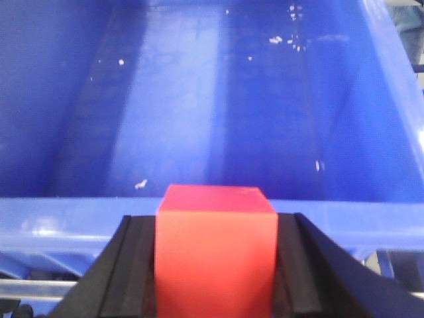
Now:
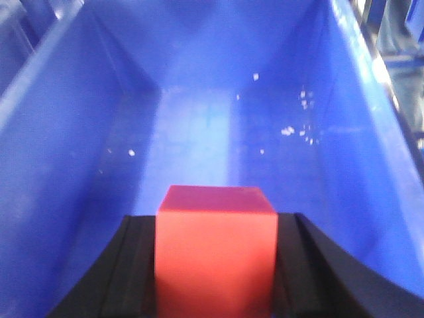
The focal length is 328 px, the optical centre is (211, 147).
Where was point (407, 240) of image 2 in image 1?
[374, 70]
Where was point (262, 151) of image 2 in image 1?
[250, 58]
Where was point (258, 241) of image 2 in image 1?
moved
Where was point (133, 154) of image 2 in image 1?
[123, 63]
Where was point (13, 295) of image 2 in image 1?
[9, 166]
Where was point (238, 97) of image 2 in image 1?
[227, 11]
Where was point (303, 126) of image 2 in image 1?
[291, 35]
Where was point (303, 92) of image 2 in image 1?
[292, 6]
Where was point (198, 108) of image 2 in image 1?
[187, 22]
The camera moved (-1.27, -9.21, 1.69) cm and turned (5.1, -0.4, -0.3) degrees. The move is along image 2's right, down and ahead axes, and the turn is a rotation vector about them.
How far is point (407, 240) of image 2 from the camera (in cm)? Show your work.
Match in image 1: (374, 70)
Lens distortion: small
Without the rotation = (374, 70) rotated by (-5.1, 0.4, 0.3) degrees = (374, 101)
Disparity in y = 101 − 240 = -139 px
Pixels from centre = 101 − 147 = -46 px
Depth = (focal length × move down − pixels from centre × move ahead) / disparity = (328 × (-9.21) − (-46) × 1.69) / (-139) = (-3020.88 − (-77.74)) / (-139) = -2943.14 / (-139) = 21.2 cm
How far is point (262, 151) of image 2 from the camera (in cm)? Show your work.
Match in image 1: (250, 58)
Lens distortion: small
Without the rotation = (250, 58) rotated by (-5.1, 0.4, 0.3) degrees = (252, 89)
Disparity in y = 89 − 151 = -62 px
Pixels from centre = 89 − 147 = -58 px
Depth = (focal length × move down − pixels from centre × move ahead) / disparity = (328 × (-9.21) − (-58) × 1.69) / (-62) = (-3020.88 − (-98.02)) / (-62) = -2922.86 / (-62) = 47.1 cm
